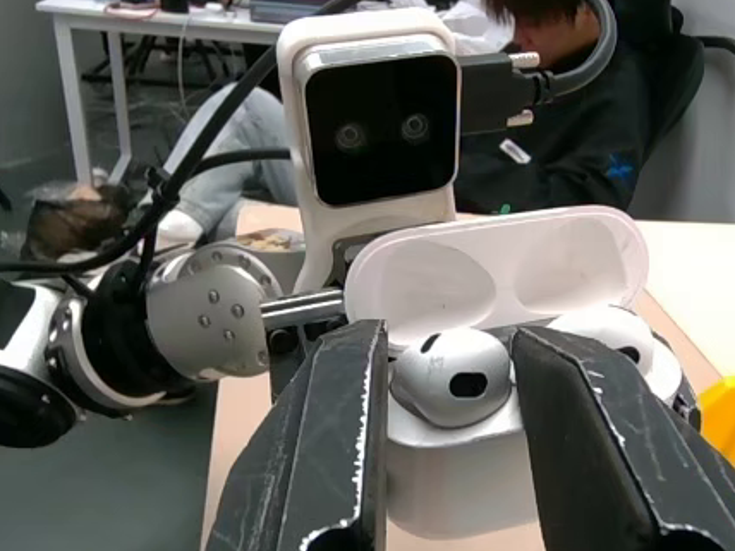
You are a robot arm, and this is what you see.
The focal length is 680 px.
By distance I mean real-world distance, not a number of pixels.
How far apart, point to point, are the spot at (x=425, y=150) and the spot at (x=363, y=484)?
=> around 5.3 in
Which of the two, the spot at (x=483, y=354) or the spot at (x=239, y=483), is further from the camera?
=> the spot at (x=483, y=354)
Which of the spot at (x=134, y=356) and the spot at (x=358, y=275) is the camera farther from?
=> the spot at (x=134, y=356)
